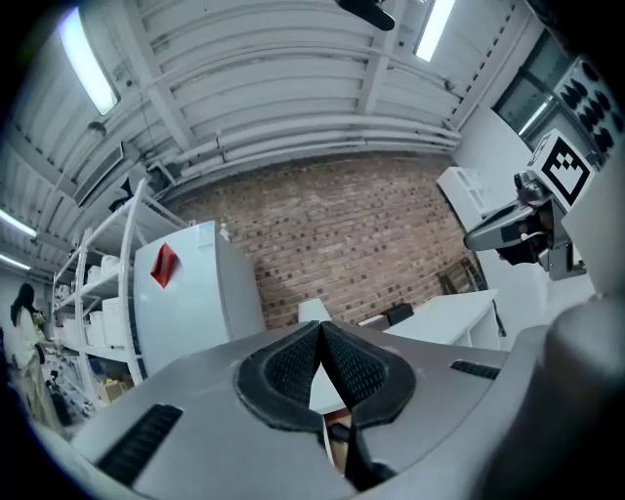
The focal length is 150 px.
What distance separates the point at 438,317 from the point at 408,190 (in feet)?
4.29

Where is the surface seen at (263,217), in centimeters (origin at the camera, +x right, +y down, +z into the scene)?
(-45.3, -27.2, 121.4)

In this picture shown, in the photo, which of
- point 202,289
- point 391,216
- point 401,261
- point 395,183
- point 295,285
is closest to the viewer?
point 202,289

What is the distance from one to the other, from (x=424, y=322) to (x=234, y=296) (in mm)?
1069

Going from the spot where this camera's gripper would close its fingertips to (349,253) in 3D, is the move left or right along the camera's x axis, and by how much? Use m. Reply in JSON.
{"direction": "right", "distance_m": 0.258}

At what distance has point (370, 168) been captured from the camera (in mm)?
1473

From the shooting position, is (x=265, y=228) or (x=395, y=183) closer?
(x=265, y=228)

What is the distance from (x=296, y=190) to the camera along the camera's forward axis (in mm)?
1316

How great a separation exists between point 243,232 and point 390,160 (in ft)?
6.05

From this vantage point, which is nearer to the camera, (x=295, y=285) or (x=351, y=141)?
(x=295, y=285)

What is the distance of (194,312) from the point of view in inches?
16.52

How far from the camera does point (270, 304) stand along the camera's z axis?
3.296ft

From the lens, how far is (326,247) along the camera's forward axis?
1160mm

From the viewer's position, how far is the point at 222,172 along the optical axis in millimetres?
1346

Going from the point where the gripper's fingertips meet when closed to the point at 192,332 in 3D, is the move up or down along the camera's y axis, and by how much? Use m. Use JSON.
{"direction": "down", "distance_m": 0.249}

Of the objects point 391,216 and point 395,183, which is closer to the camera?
point 391,216

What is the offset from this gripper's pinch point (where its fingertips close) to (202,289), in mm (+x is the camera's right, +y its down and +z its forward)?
(-420, 96, 340)

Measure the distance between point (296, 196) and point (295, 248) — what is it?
1.632 ft

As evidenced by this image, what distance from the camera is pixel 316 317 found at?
2.655ft

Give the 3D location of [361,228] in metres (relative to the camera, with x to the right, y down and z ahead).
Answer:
(0.396, -0.179, 1.231)

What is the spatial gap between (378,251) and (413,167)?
1.36m

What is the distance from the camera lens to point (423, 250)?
119.6 centimetres

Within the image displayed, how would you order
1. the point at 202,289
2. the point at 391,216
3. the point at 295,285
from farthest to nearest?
1. the point at 391,216
2. the point at 295,285
3. the point at 202,289

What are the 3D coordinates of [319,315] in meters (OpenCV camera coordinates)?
(0.024, 0.396, 0.821)

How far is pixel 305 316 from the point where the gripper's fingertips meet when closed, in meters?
0.79

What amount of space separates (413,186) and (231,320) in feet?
6.57

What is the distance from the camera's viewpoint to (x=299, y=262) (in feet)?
3.65
